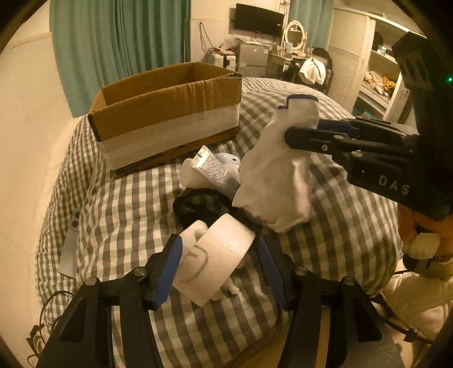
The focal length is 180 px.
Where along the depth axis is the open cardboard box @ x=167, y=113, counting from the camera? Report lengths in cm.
roughly 20.0 cm
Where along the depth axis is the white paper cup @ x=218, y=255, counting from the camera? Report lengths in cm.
roughly 11.3 cm
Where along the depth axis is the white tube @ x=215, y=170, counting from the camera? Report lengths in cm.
roughly 18.1 cm
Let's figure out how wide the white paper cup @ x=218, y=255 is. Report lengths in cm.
roughly 3.2 cm
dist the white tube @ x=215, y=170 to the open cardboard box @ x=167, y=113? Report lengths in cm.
roughly 10.2 cm
